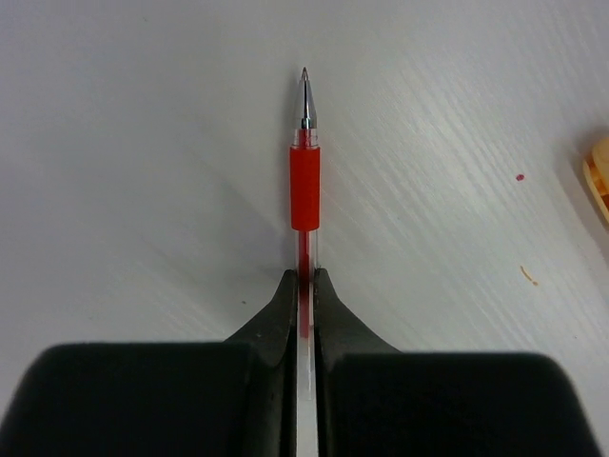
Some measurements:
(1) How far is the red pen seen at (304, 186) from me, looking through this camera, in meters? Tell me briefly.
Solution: The red pen seen at (304, 186) is at a depth of 0.129 metres.
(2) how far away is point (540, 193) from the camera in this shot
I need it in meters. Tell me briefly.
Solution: The estimated depth of point (540, 193) from the camera is 0.144 metres.
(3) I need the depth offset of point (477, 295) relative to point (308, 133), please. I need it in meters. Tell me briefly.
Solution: Depth-wise, point (477, 295) exceeds point (308, 133) by 0.037 metres.
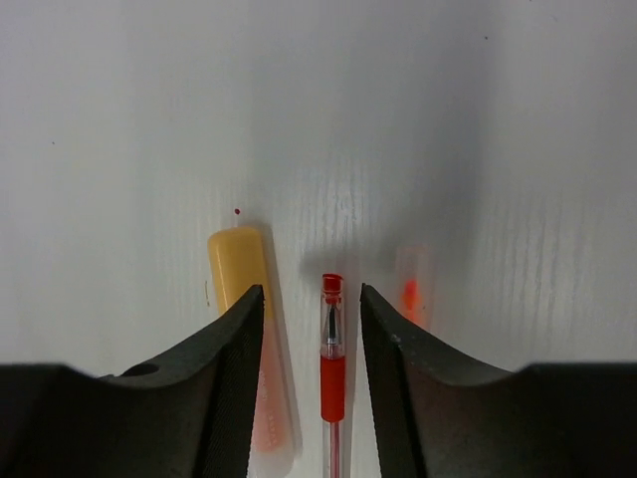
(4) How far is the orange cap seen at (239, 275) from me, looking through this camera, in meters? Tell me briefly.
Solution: The orange cap seen at (239, 275) is at a depth of 0.168 metres.
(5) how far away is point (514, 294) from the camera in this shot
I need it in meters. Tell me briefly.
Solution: The estimated depth of point (514, 294) from the camera is 0.144 metres.
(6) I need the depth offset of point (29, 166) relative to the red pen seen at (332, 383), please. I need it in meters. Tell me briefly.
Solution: Depth-wise, point (29, 166) exceeds the red pen seen at (332, 383) by 0.056 metres.
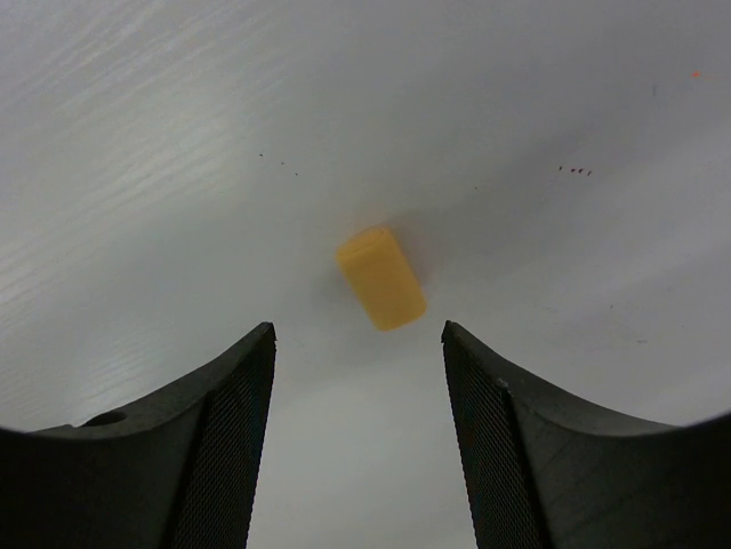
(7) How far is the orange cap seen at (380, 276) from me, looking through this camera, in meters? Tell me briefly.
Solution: The orange cap seen at (380, 276) is at a depth of 0.173 metres.
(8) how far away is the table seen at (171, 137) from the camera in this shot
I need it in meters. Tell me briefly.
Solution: The estimated depth of the table seen at (171, 137) from the camera is 0.152 metres.
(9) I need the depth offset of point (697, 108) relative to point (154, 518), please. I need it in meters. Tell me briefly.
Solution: Depth-wise, point (697, 108) exceeds point (154, 518) by 0.099 metres.
